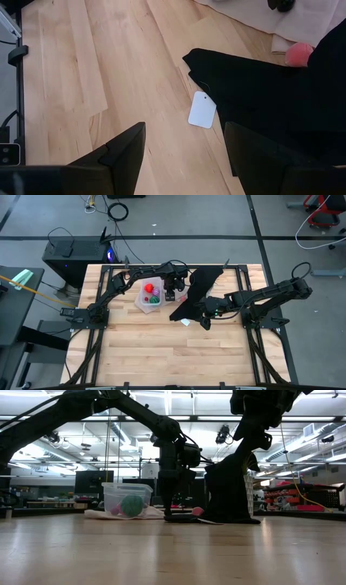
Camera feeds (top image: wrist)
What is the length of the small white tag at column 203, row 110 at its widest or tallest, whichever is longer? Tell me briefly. I'd guess 0.051m.
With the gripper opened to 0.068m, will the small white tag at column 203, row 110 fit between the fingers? Yes
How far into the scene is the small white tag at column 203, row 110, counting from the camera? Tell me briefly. The small white tag at column 203, row 110 sits about 0.263m away.
